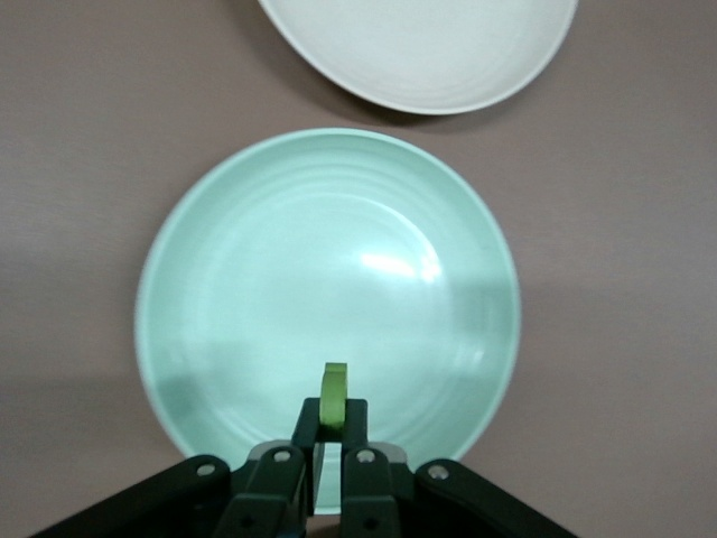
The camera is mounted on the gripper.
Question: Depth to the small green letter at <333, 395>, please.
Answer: The small green letter at <333, 395> sits about 146 mm away.

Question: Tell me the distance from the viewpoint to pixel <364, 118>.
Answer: About 248 mm from the camera.

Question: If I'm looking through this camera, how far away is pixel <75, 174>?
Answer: Maybe 213 mm.

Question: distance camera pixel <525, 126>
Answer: It's about 273 mm away.

